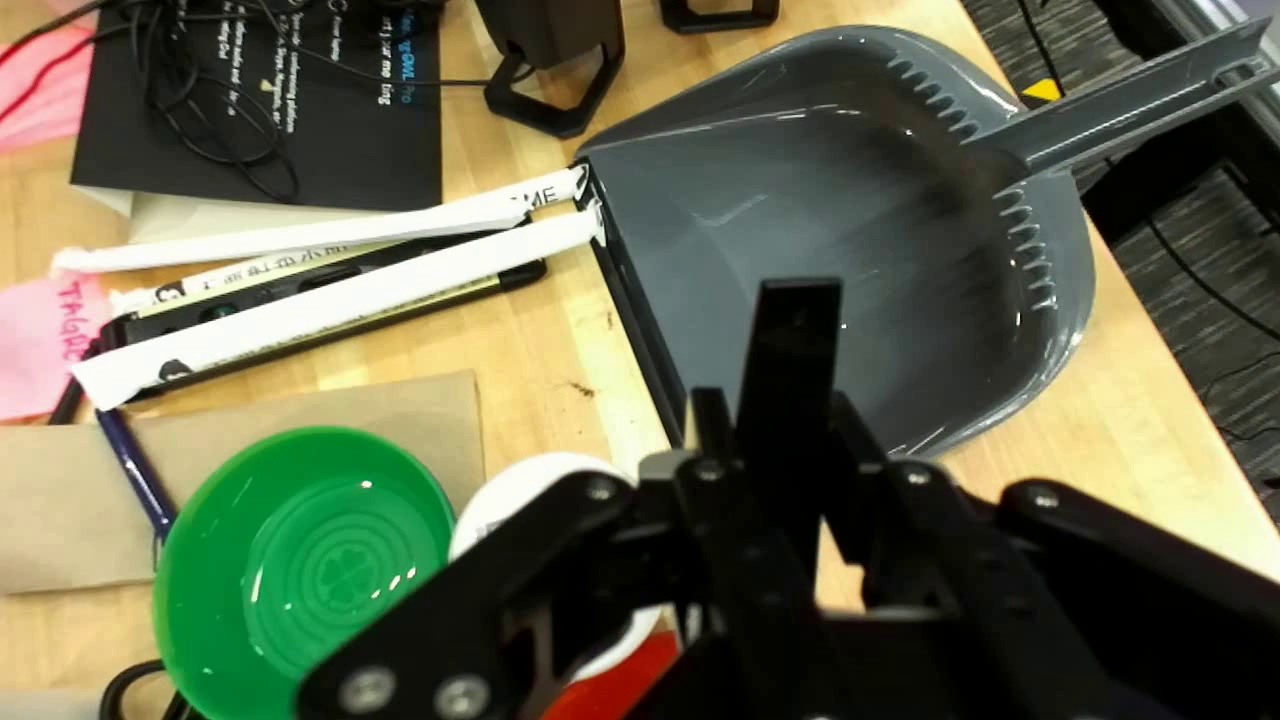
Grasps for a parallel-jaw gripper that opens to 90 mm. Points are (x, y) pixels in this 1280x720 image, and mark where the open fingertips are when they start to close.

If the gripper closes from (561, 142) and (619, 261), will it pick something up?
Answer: No

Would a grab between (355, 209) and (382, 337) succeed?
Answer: Yes

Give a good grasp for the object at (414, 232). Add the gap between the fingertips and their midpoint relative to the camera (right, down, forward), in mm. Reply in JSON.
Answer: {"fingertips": [[333, 209], [369, 341]], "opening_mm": 77, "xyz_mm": [-146, -44, 370]}

